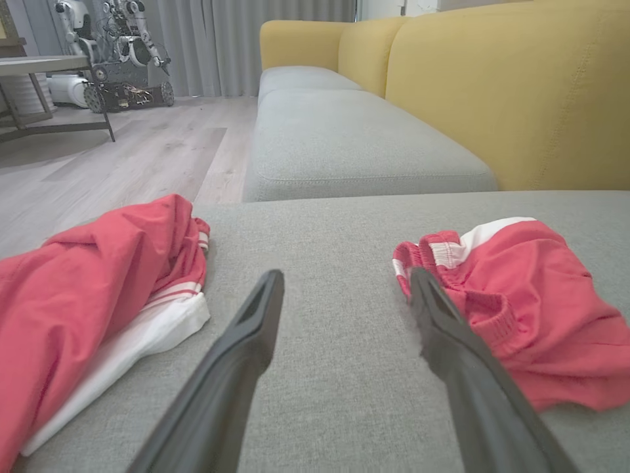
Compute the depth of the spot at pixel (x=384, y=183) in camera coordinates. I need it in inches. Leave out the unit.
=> 25.6
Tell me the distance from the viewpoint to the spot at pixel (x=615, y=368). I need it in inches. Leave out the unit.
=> 6.9
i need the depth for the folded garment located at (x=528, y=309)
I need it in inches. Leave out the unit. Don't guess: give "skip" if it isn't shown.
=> 7.7
